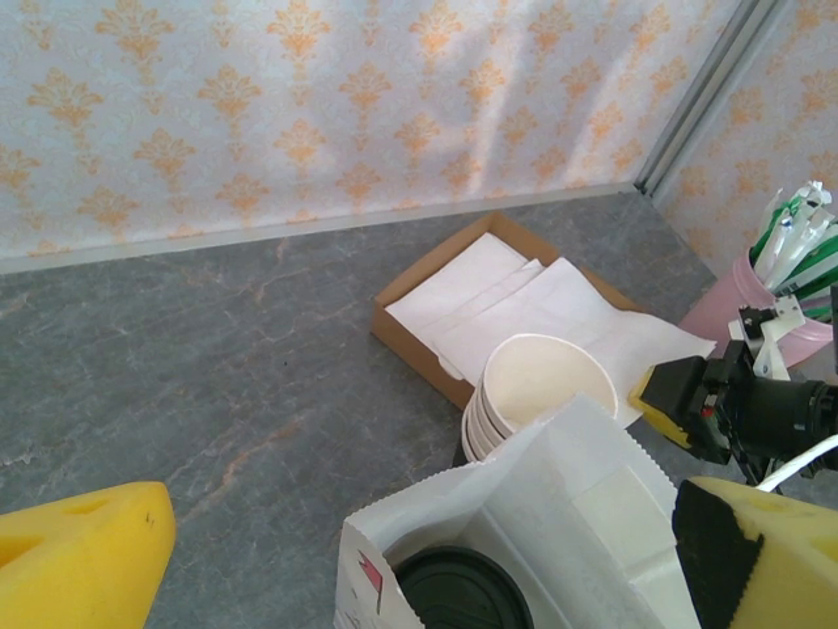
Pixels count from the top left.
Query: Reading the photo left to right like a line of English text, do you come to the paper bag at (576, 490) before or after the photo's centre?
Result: After
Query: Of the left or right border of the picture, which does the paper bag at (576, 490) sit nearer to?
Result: Right
